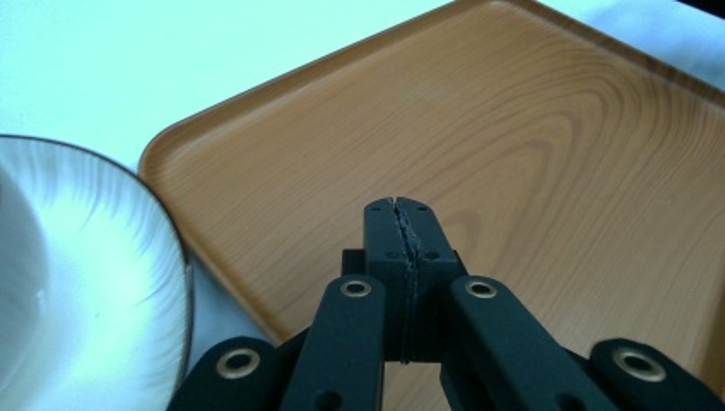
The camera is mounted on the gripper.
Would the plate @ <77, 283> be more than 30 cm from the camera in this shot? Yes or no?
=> No
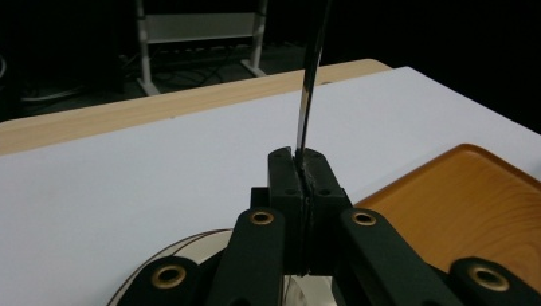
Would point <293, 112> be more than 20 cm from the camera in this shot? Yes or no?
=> Yes
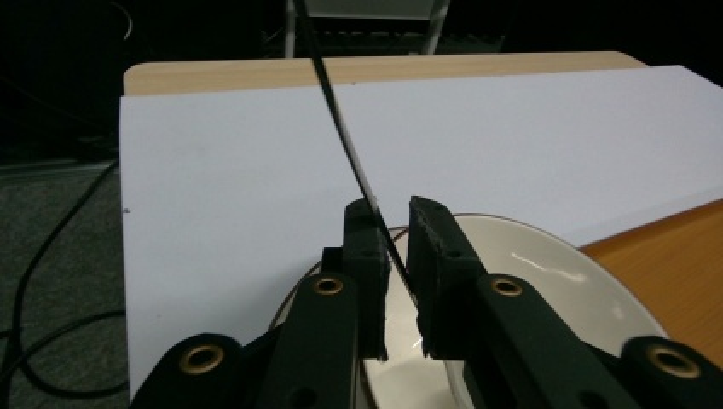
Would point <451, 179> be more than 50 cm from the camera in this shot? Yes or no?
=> No
